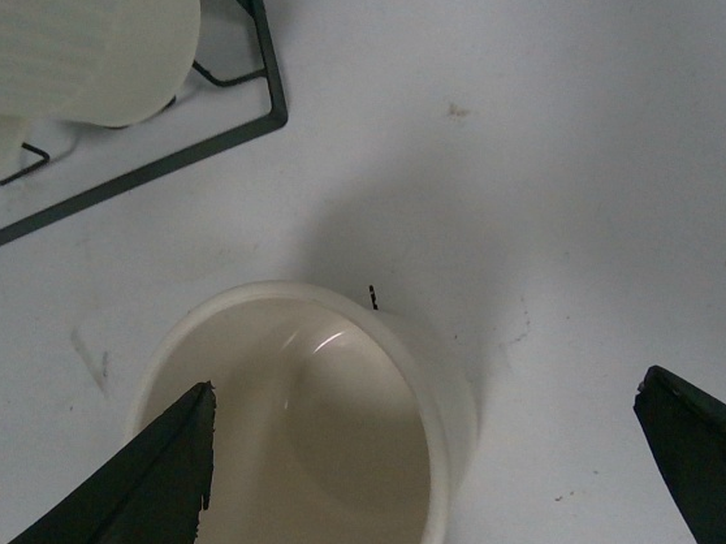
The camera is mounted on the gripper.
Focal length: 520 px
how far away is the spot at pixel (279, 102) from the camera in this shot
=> It's roughly 244 millimeters from the lens.
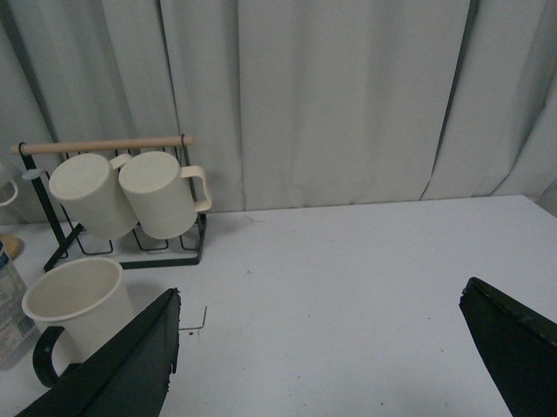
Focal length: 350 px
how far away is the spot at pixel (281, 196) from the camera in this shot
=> It's roughly 644 millimeters from the lens.
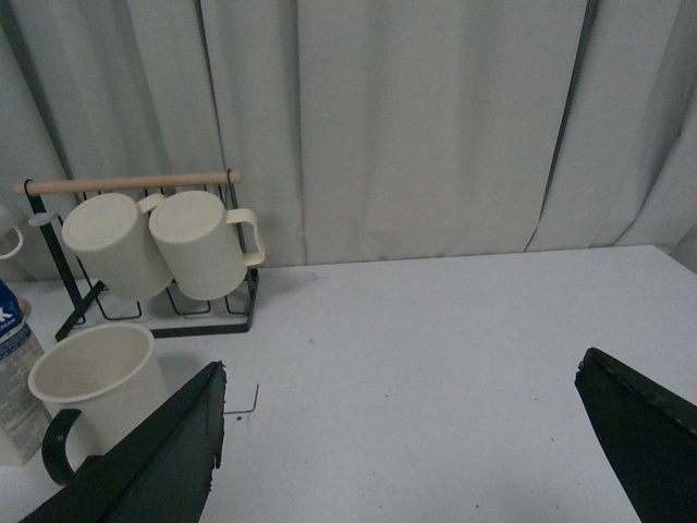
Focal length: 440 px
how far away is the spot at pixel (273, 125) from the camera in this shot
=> It's roughly 515 millimeters from the lens.
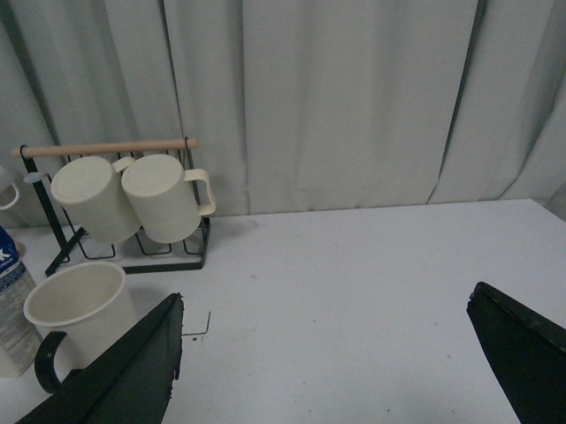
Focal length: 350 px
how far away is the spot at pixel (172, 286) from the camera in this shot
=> It's roughly 493 millimeters from the lens.
